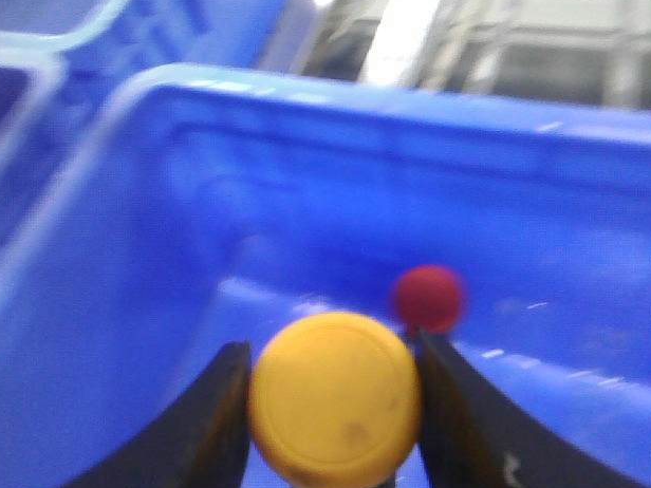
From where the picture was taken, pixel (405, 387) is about four inches away.
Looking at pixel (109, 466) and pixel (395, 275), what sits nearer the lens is pixel (109, 466).
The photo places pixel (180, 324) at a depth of thirteen inches.
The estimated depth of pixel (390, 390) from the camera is four inches.
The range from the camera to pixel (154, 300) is twelve inches.
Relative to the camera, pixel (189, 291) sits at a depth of thirteen inches.
